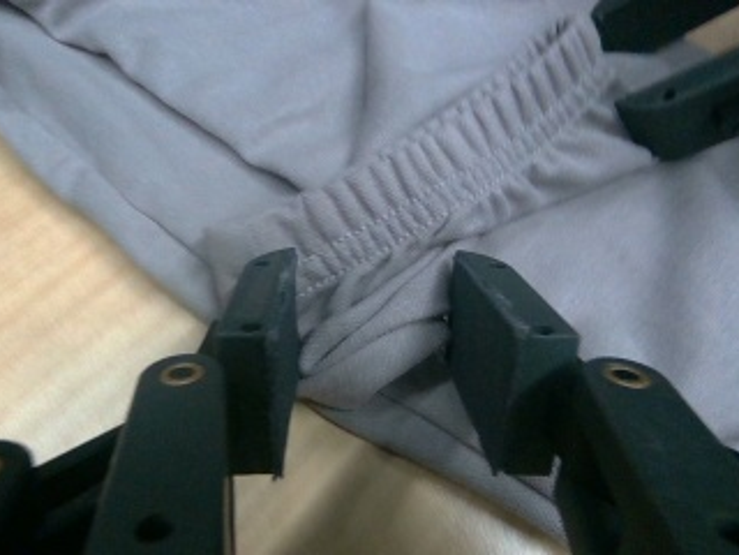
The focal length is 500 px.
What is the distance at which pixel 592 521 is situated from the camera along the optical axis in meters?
0.06

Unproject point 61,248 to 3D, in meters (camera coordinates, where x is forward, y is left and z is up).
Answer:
(0.119, 0.077, 0.007)

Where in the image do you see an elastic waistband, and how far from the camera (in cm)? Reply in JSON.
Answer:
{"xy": [439, 174], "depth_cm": 11.3}

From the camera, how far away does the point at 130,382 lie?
0.11m

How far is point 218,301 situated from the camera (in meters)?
0.10

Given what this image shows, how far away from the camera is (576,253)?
4.58 inches

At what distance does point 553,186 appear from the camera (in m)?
0.12

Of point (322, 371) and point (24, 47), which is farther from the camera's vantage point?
point (24, 47)

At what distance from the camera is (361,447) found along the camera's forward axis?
0.10 m

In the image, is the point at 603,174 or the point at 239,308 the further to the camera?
the point at 603,174

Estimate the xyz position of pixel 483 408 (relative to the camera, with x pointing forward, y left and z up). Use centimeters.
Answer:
(8.2, -1.8, -2.1)

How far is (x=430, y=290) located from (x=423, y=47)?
0.278 feet

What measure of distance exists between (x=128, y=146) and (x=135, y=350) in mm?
52

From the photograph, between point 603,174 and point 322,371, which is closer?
point 322,371

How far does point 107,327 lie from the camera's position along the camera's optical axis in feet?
0.36

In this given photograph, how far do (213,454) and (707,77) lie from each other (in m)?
0.13

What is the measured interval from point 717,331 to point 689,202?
1.43 inches

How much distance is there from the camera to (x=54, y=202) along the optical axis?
0.12 metres
